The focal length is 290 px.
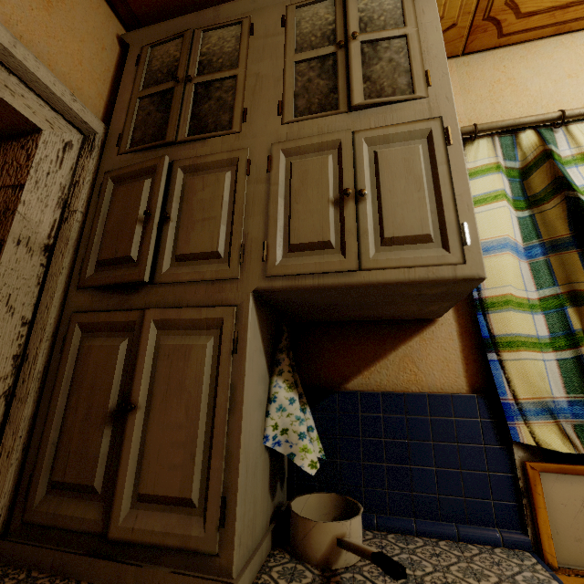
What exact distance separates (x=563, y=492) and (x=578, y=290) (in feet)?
2.22

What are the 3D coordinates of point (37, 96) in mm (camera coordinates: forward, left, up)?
(1013, 881, 679)

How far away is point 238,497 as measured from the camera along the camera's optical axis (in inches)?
27.8

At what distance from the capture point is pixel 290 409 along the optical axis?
96 cm

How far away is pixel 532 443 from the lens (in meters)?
0.94

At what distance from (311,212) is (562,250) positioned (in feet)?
3.28

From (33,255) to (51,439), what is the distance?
590 mm

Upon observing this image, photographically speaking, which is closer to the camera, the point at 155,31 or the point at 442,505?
the point at 442,505

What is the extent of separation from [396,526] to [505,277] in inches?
37.7

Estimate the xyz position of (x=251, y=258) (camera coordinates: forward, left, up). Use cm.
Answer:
(89, 12, 10)

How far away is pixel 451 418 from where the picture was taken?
41.4 inches

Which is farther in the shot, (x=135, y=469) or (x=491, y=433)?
(x=491, y=433)

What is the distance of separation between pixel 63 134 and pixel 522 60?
208 cm

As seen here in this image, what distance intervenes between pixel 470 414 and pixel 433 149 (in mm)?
902

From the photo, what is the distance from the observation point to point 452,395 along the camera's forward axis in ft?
3.51

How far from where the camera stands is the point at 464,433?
1.03 m

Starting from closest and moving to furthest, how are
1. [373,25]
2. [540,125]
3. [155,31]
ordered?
[373,25] < [540,125] < [155,31]

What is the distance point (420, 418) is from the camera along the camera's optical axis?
3.52 feet

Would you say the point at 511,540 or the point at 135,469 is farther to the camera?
the point at 511,540

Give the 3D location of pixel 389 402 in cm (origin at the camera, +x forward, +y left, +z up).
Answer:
(111, -37, -42)

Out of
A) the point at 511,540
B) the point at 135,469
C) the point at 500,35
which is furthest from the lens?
the point at 500,35

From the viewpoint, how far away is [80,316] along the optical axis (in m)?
0.96

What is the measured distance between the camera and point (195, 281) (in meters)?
0.91
